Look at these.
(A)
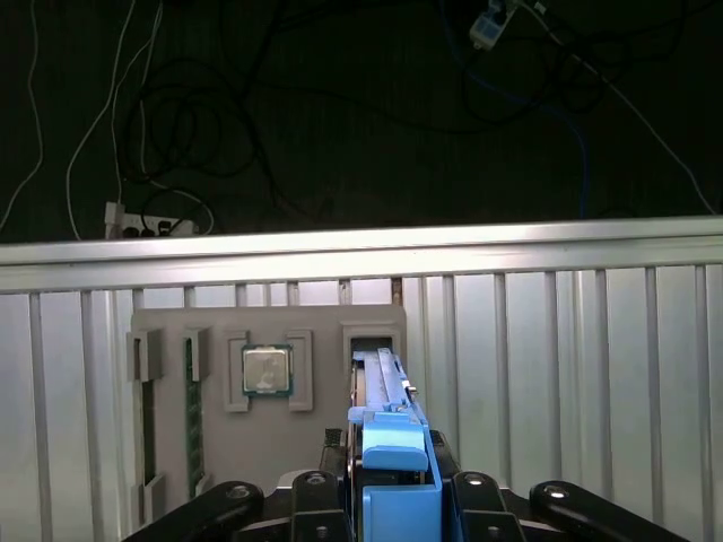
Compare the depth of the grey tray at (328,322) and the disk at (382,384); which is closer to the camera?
the disk
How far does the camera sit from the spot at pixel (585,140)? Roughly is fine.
119 cm
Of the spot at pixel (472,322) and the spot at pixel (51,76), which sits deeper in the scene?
the spot at pixel (51,76)
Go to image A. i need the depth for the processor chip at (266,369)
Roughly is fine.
32 cm
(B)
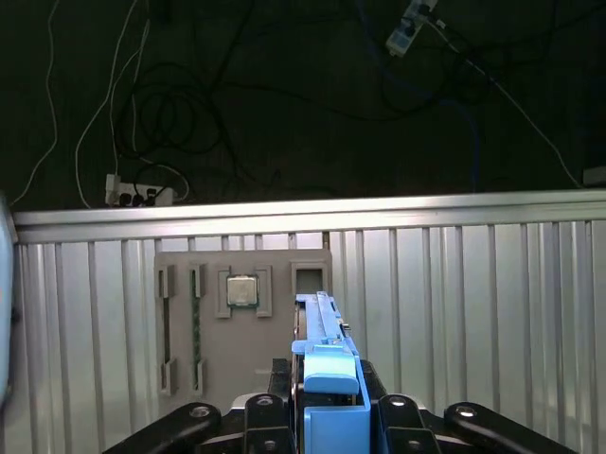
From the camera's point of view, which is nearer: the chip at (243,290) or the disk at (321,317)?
the disk
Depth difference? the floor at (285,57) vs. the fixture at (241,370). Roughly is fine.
84 cm
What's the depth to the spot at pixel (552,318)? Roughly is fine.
45 cm
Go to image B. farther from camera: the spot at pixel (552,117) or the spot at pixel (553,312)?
the spot at pixel (552,117)
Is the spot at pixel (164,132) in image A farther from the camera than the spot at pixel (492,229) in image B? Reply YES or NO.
YES
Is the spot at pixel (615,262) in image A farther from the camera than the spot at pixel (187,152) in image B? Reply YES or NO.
NO
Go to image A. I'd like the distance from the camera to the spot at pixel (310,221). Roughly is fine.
118 cm
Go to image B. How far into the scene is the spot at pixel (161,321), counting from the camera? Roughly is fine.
43 cm
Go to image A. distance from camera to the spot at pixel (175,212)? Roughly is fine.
118 cm
